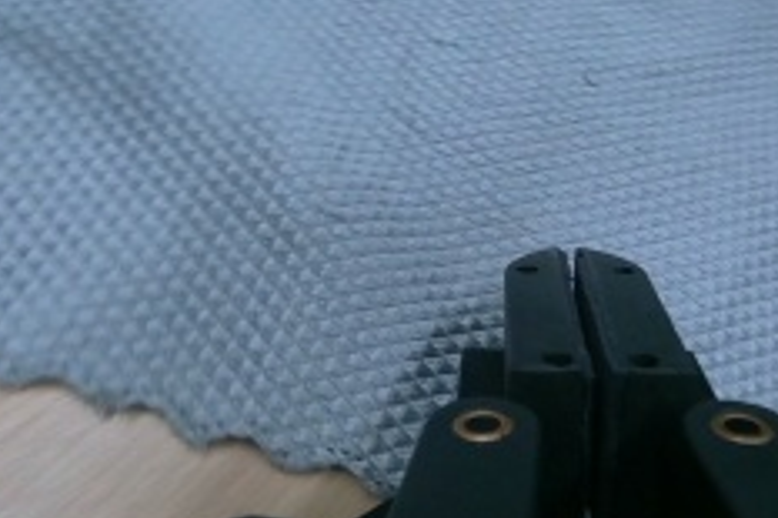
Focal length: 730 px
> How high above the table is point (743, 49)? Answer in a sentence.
Its height is 0.0 cm.
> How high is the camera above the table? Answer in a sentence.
It's 10.6 cm up.
